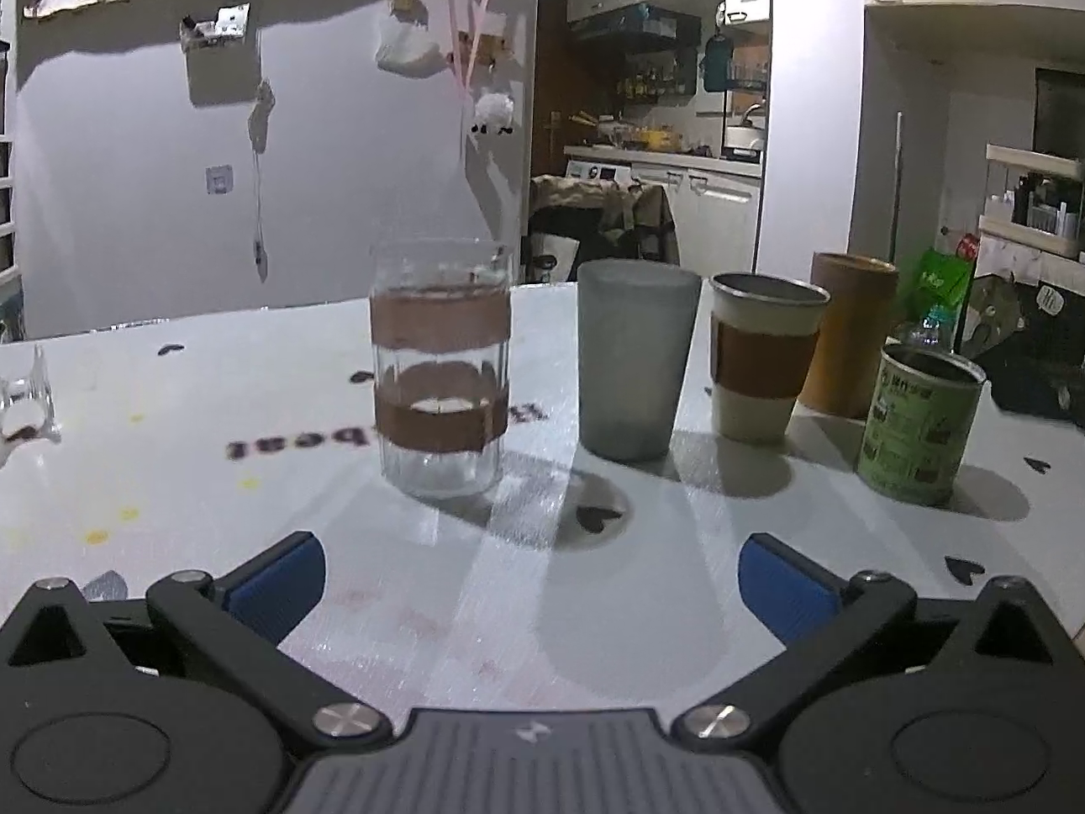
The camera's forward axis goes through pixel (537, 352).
Input: position of the grey tumbler wrt camera, x right, y up, z backward, units centimeters?
Output: (5.9, 4.6, -34.0)
